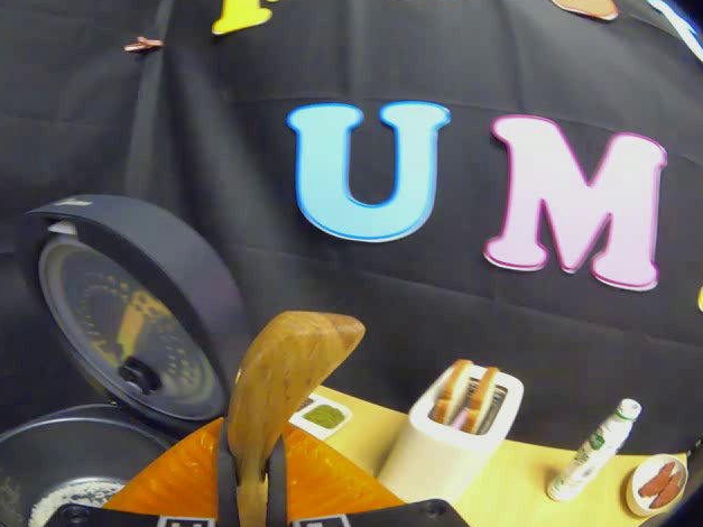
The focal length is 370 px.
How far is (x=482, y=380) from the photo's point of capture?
0.390 m

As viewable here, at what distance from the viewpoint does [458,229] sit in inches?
25.27

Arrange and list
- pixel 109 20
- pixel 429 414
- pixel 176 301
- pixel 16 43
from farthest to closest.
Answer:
pixel 109 20, pixel 16 43, pixel 429 414, pixel 176 301

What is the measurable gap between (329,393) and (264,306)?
26.7 centimetres

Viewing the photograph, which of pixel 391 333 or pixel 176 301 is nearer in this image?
pixel 176 301

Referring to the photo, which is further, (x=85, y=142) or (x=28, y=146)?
(x=85, y=142)

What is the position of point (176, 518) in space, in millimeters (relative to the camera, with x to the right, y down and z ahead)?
(-35, 70, 56)

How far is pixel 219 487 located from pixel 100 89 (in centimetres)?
109.7

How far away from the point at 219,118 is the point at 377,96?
38.1 cm

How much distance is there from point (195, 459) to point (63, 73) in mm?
1100

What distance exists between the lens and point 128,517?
0.165 feet

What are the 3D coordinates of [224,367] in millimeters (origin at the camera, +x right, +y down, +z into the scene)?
(-68, 66, 182)

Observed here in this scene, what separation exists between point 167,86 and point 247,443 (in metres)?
1.042

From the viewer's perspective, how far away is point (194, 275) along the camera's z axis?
0.173 metres

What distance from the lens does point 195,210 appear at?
2.420 feet

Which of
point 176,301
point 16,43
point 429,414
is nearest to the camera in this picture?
point 176,301

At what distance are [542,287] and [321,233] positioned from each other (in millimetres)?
459

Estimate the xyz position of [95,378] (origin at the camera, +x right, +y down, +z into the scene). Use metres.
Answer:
(-0.229, 0.127, 0.253)

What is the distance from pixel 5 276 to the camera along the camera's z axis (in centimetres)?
63.8

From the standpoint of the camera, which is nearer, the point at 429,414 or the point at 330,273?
the point at 429,414

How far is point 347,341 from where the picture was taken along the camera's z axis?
0.328ft

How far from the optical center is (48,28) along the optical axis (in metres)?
0.503

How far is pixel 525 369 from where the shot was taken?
61.8 centimetres
